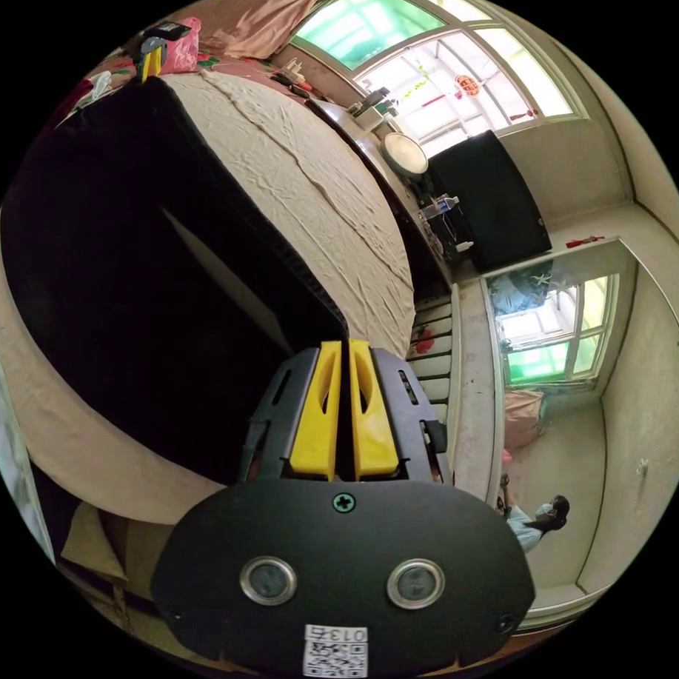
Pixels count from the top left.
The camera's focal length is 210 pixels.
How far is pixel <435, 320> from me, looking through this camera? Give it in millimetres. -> 1214 mm
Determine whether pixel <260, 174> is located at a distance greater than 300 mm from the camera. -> yes
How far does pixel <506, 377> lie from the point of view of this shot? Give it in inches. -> 32.6 in
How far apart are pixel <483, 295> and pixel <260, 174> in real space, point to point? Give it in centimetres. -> 133.4 cm
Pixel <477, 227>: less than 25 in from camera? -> no
